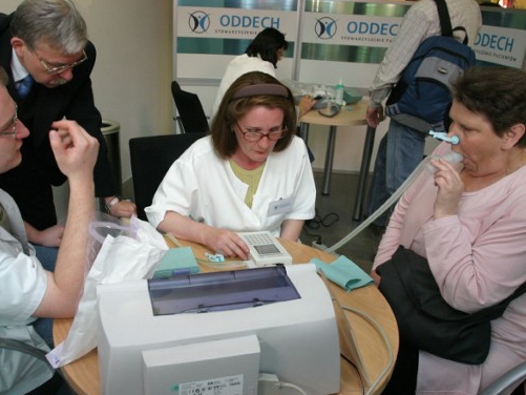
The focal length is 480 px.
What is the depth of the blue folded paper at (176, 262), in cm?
119.7
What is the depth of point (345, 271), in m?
1.34
